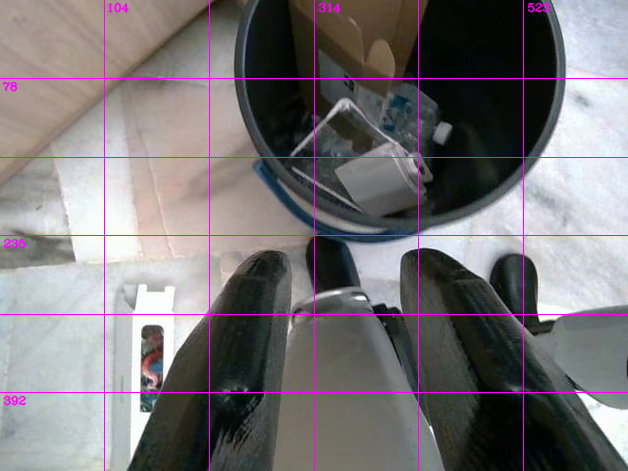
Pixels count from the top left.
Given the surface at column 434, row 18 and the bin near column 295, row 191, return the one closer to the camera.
bin near column 295, row 191
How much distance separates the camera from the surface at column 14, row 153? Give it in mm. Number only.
580
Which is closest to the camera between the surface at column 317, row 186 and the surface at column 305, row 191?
surface at column 305, row 191
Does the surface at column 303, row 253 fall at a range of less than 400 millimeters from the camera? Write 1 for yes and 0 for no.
0
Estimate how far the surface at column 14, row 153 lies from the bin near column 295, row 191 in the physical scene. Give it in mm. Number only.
488
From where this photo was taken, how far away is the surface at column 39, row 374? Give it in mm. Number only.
600
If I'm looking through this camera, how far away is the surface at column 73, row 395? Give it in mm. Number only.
596
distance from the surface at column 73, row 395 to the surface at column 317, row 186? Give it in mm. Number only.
488
